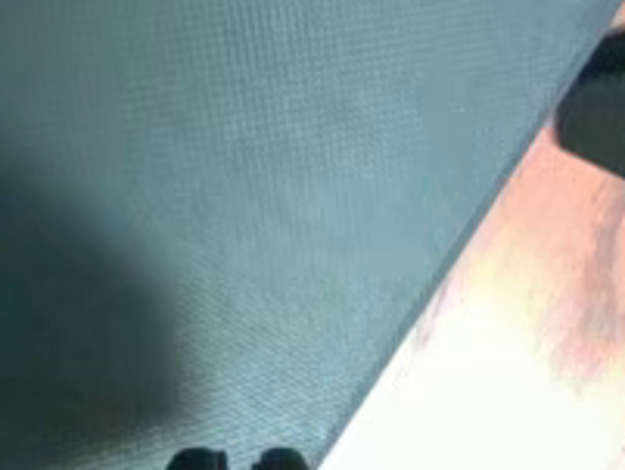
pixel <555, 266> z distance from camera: 240mm
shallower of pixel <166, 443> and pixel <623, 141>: Pixel <166, 443>
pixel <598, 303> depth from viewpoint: 248mm
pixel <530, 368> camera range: 243mm
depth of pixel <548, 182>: 234mm
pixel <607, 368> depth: 254mm
